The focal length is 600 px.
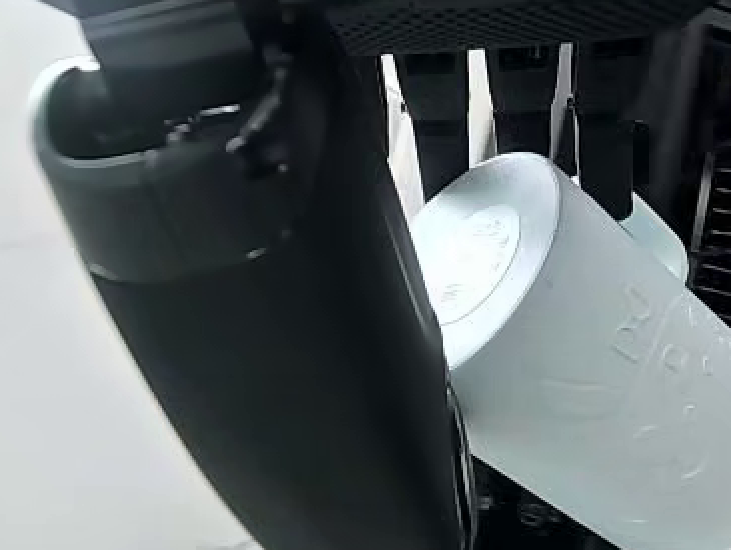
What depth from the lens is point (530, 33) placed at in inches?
2.84

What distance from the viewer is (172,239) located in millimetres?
56

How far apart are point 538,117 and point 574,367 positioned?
67 millimetres

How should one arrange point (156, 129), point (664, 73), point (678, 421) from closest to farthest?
point (156, 129) < point (678, 421) < point (664, 73)

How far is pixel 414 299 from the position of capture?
0.07m

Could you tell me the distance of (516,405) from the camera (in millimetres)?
103

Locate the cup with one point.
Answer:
[618,379]

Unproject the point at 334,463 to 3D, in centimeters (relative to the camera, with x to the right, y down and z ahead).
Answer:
(-0.3, 2.2, 7.4)

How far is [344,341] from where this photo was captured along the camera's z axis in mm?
64

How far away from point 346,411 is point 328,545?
26mm

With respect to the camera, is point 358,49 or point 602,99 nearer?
point 358,49

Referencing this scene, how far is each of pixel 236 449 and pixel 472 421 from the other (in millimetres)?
49

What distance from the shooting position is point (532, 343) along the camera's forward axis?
0.321ft

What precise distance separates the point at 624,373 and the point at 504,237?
0.110 ft

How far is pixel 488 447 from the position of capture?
0.372 ft

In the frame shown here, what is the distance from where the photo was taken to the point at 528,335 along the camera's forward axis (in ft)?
0.32

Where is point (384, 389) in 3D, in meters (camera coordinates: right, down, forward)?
(0.002, 0.013, 0.070)

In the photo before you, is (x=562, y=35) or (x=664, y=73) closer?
(x=562, y=35)
